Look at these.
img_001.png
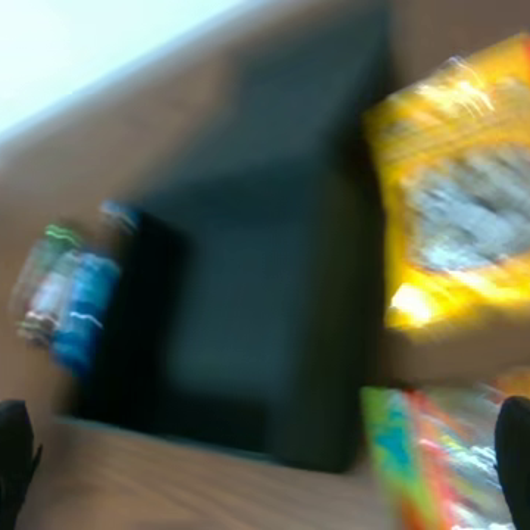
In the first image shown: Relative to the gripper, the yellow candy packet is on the right.
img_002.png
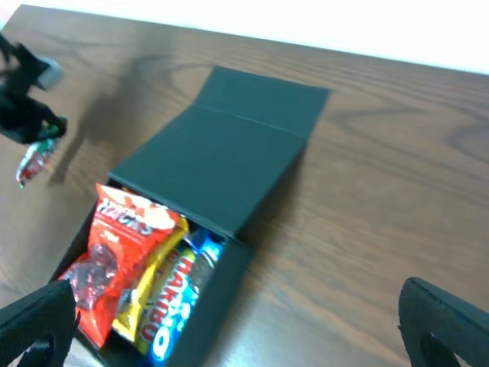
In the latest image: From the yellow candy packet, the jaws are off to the right as seen in the photo.
